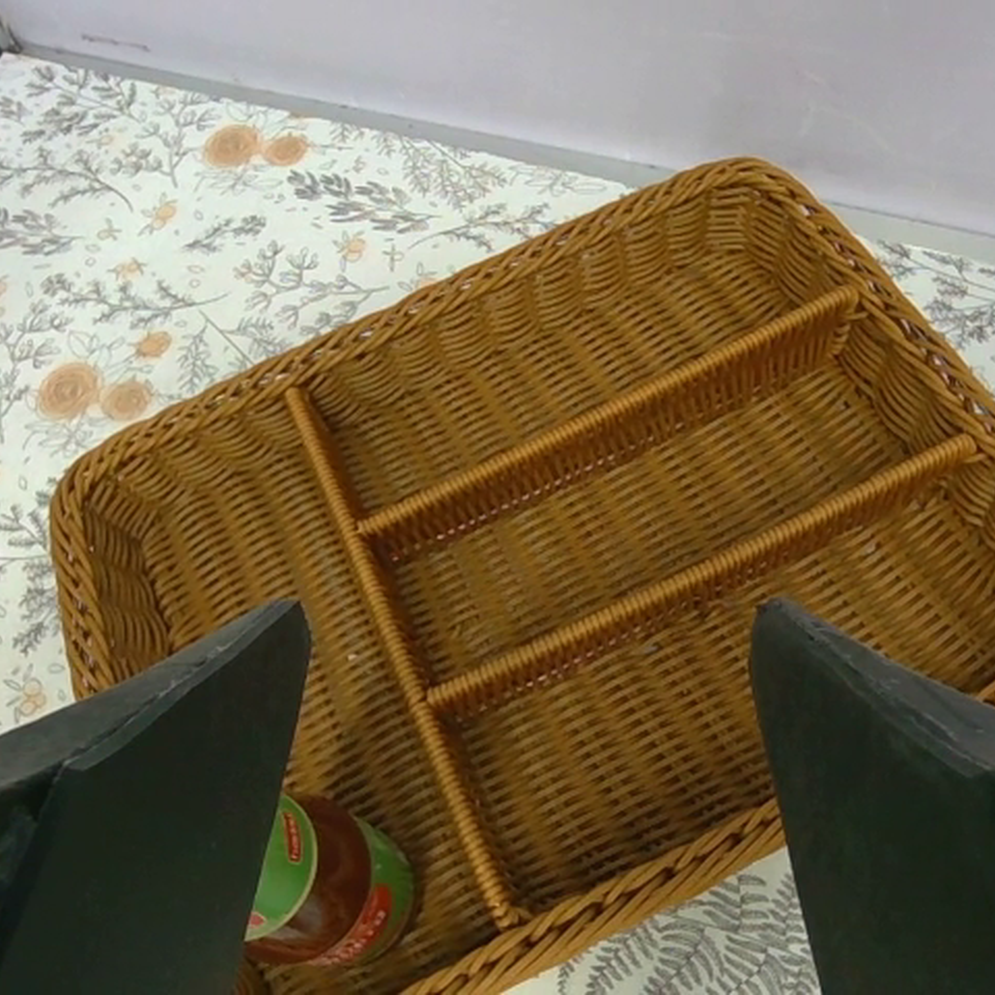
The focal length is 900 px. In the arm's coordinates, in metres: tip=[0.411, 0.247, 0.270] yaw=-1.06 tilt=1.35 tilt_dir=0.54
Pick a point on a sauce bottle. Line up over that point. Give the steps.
Sauce bottle: pixel (334, 900)
Going straight down, the gripper lands at: (611, 829)
Error right in the image ~ -0.080 m
Error up in the image ~ -0.033 m
Image right, in the arm's axes = (cos(yaw), sin(yaw)) = (cos(-1.06), sin(-1.06)) = (0.489, -0.872)
Image up, in the arm's axes = (-sin(yaw), cos(yaw)) = (0.872, 0.489)
Move = error right * image right + error up * image up = -0.080 * (0.489, -0.872) + (-0.033) * (0.872, 0.489) = (-0.068, 0.054) m
Goal = tip + move = (0.411, 0.247) + (-0.068, 0.054) = (0.343, 0.301) m
Length of the move = sqrt((-0.068)**2 + 0.054**2) = 0.087 m
Lined up before moving (within 0.02 m)? 0.087 >= 0.02, so no
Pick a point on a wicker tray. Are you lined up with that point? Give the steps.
Wicker tray: pixel (658, 425)
Going straight down, the gripper lands at: (611, 829)
Error right in the image ~ 0.031 m
Error up in the image ~ 0.181 m
Image right, in the arm's axes = (cos(yaw), sin(yaw)) = (cos(-1.06), sin(-1.06)) = (0.489, -0.872)
Image up, in the arm's axes = (-sin(yaw), cos(yaw)) = (0.872, 0.489)
Move = error right * image right + error up * image up = 0.031 * (0.489, -0.872) + 0.181 * (0.872, 0.489) = (0.173, 0.061) m
Goal = tip + move = (0.411, 0.247) + (0.173, 0.061) = (0.584, 0.308) m
Length of the move = sqrt(0.173**2 + 0.061**2) = 0.183 m
Lined up (within 0.02 m)? 0.183 >= 0.02, so no
